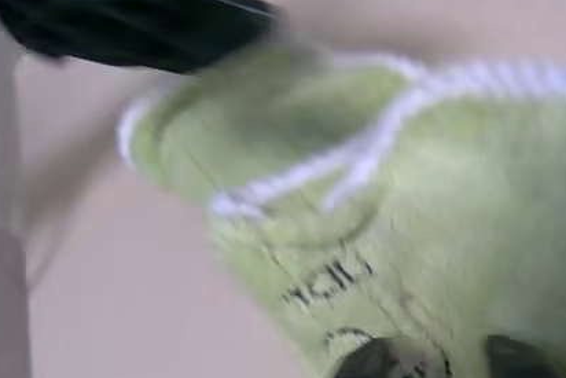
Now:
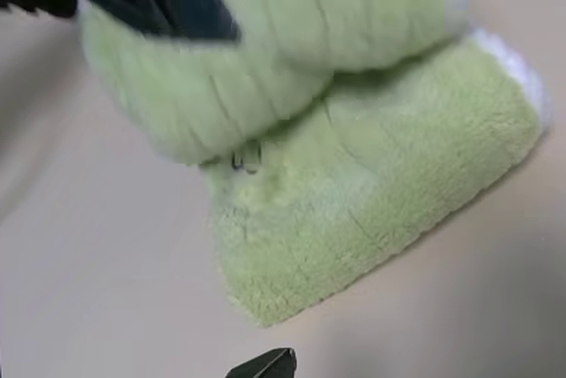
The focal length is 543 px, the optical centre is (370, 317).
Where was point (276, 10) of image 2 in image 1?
moved
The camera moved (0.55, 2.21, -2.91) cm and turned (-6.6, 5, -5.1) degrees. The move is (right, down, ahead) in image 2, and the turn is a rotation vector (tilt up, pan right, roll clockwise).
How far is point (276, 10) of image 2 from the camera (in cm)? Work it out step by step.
Same point in image 1: it moved, so can't triangulate
Depth ≈ 16.1 cm
